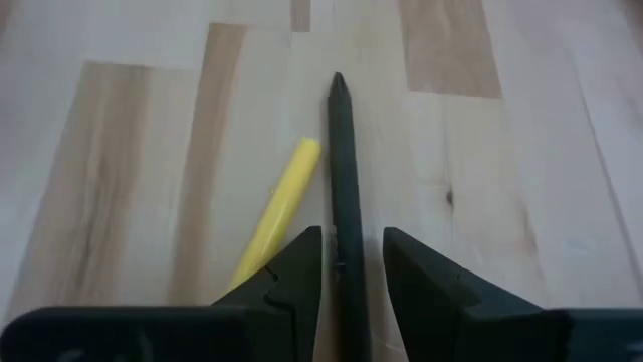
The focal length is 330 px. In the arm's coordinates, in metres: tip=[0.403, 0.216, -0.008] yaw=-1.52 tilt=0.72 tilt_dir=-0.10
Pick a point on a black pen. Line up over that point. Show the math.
Black pen: at (342, 172)
Going straight down, the gripper lands at: (353, 240)
Gap right in the image ~ -0.004 m
Gap up in the image ~ 0.025 m
Image right, in the arm's axes = (cos(yaw), sin(yaw)) = (cos(-1.52), sin(-1.52)) = (0.051, -0.999)
Image up, in the arm's axes = (-sin(yaw), cos(yaw)) = (0.999, 0.051)
Move = gap right * image right + gap up * image up = -0.004 * (0.051, -0.999) + 0.025 * (0.999, 0.051) = (0.025, 0.005) m
Goal = tip + move = (0.403, 0.216) + (0.025, 0.005) = (0.428, 0.221) m
Distance to move = sqrt(0.025**2 + 0.005**2) = 0.025 m
Lined up before the move (within 0.02 m)? 0.025 >= 0.02, so no
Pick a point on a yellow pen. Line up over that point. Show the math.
Yellow pen: at (276, 210)
Going straight down, the gripper lands at: (353, 240)
Gap right in the image ~ -0.027 m
Gap up in the image ~ 0.008 m
Image right, in the arm's axes = (cos(yaw), sin(yaw)) = (cos(-1.52), sin(-1.52)) = (0.051, -0.999)
Image up, in the arm's axes = (-sin(yaw), cos(yaw)) = (0.999, 0.051)
Move = gap right * image right + gap up * image up = -0.027 * (0.051, -0.999) + 0.008 * (0.999, 0.051) = (0.007, 0.027) m
Goal = tip + move = (0.403, 0.216) + (0.007, 0.027) = (0.410, 0.243) m
Distance to move = sqrt(0.007**2 + 0.027**2) = 0.028 m
Lined up before the move (within 0.02 m)? 0.028 >= 0.02, so no
